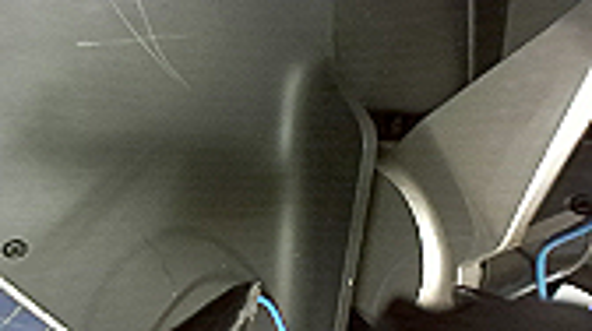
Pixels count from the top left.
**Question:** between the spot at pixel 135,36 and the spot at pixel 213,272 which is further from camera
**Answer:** Between the spot at pixel 135,36 and the spot at pixel 213,272, the one lying at greater depth is the spot at pixel 213,272.

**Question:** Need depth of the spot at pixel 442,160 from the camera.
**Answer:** Measured from the camera, the spot at pixel 442,160 is 16.7 cm away.

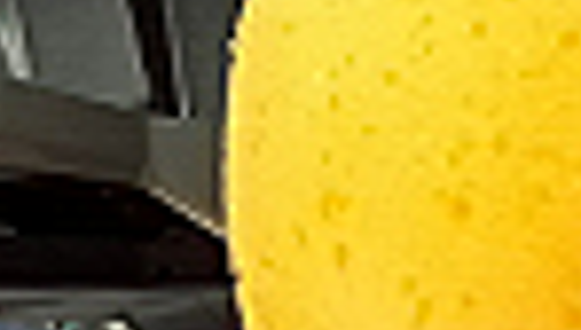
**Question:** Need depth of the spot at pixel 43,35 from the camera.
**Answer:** Measured from the camera, the spot at pixel 43,35 is 59.6 cm away.

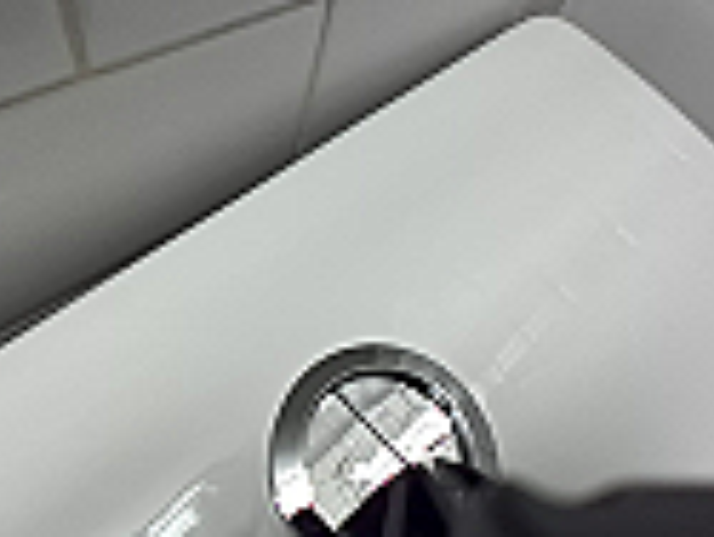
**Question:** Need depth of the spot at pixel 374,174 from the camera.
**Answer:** Measured from the camera, the spot at pixel 374,174 is 30.7 cm away.

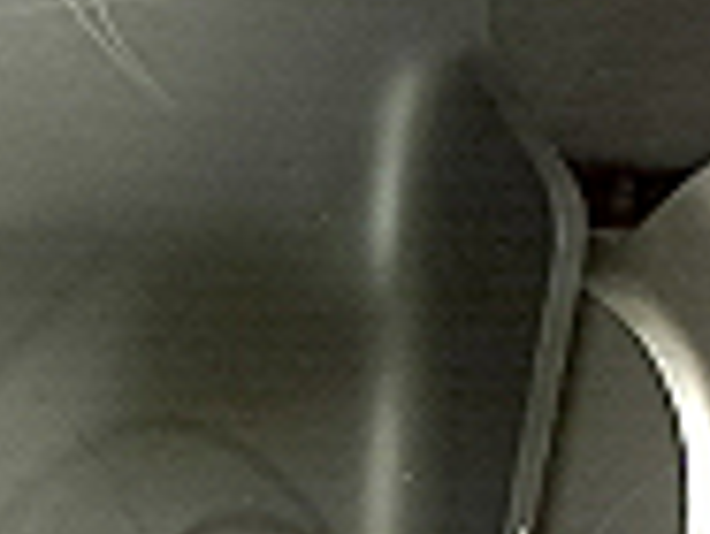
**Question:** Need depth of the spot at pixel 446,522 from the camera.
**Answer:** Measured from the camera, the spot at pixel 446,522 is 20.8 cm away.

